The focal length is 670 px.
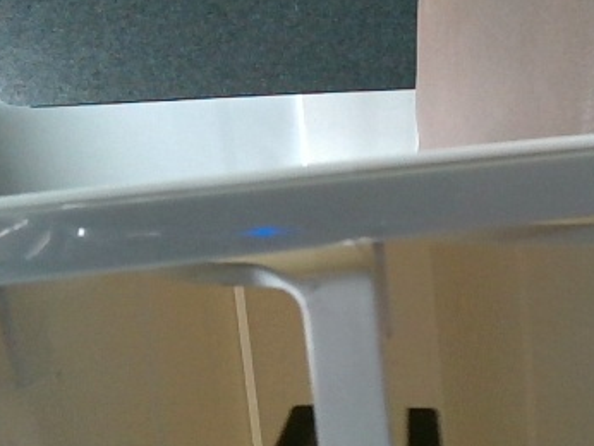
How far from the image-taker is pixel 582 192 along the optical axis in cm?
9.7

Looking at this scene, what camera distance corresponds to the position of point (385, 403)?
0.353ft

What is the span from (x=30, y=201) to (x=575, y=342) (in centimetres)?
12.4

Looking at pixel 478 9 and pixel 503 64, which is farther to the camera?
pixel 478 9

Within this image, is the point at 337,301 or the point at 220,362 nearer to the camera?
the point at 337,301

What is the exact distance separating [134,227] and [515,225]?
56 millimetres

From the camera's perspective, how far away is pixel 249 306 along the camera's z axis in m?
0.23

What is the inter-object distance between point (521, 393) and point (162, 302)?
0.11 metres

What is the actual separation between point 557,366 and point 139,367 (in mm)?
109

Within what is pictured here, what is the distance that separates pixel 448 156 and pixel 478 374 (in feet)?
0.45

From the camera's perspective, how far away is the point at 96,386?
0.16 meters

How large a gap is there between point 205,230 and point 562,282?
10.2 centimetres

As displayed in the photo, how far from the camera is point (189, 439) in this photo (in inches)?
8.10

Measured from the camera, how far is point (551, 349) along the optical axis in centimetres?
17.0

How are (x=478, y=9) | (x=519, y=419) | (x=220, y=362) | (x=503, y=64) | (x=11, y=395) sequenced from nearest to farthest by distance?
(x=11, y=395) < (x=519, y=419) < (x=220, y=362) < (x=503, y=64) < (x=478, y=9)

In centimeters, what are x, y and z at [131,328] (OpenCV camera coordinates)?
(-4.1, 2.6, 17.5)

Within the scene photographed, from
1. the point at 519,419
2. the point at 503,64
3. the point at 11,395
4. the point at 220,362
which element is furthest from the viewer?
the point at 503,64

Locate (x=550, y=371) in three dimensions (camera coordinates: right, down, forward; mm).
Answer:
(69, 41, 173)

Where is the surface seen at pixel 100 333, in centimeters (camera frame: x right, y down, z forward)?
(-4.4, 2.5, 16.0)

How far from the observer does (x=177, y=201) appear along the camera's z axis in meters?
0.10

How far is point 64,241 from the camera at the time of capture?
0.326 ft

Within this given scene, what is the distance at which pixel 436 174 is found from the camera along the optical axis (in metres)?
0.10

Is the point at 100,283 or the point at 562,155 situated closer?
the point at 562,155
